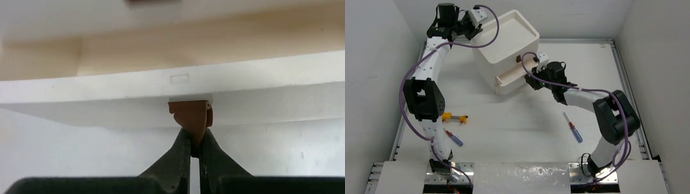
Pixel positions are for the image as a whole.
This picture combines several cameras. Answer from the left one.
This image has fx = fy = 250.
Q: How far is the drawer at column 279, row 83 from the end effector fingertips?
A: Approximately 66 mm.
